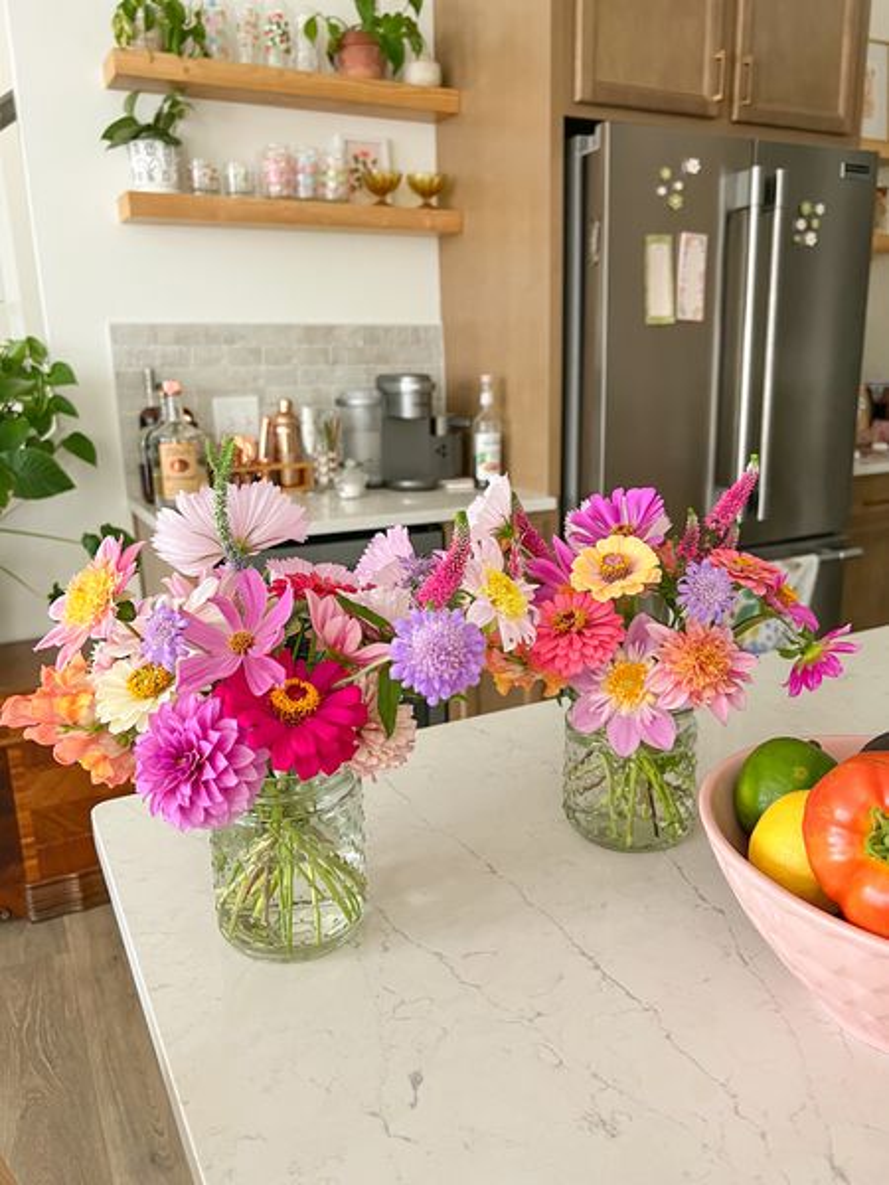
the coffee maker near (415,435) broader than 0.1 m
Yes
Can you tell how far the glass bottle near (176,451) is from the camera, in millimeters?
3135 mm
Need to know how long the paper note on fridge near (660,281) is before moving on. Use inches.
8.3 in
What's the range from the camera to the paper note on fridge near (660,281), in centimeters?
322.2 cm
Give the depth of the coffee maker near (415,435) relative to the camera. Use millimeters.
3457 mm
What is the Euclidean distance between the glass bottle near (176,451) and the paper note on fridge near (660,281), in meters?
1.211 m
